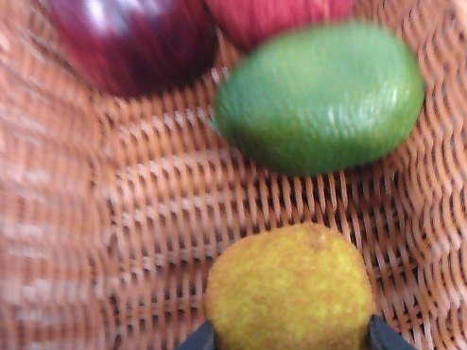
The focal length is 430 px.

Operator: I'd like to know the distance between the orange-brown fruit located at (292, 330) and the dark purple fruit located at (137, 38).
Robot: Straight line: 12.5cm.
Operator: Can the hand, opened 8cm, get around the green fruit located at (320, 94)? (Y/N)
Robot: Y
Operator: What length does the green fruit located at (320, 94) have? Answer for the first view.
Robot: That's around 8.4cm.
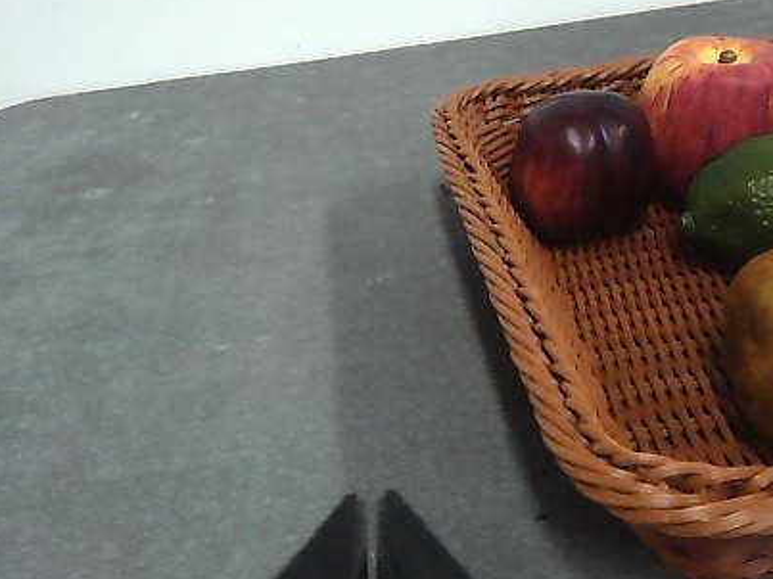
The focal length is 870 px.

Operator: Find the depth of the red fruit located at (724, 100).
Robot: 35.5cm, roughly.
